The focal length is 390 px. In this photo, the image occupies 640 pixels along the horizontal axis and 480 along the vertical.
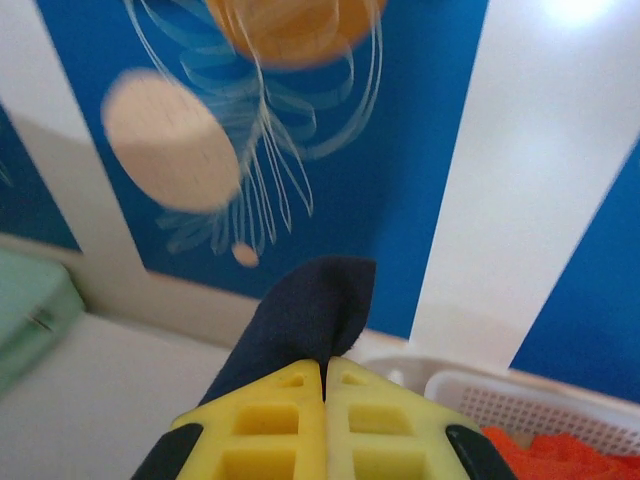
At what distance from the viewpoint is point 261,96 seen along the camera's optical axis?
0.363 m

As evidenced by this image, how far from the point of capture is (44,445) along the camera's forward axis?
1.771 feet

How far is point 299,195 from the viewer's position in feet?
1.383

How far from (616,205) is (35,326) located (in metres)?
0.773

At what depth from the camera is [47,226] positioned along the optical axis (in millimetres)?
630

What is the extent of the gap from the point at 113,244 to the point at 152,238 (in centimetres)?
8.9

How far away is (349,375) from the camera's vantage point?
0.083 meters

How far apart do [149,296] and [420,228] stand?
18.88 inches

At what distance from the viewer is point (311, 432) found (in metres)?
0.062

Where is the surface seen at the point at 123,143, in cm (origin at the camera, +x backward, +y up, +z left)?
(-45.9, 11.4, 22.9)

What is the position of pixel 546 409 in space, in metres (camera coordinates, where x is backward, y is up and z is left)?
(-0.478, -0.208, -0.281)

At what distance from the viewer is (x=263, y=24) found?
32.1cm

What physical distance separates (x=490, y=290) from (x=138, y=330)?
0.577 m

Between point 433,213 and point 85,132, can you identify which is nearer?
point 433,213

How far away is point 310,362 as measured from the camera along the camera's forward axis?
0.292 feet

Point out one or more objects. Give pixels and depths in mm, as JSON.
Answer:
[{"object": "orange t-shirt", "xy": [559, 455], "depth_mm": 432}]

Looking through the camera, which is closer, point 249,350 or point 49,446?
point 249,350

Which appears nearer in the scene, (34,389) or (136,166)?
(136,166)
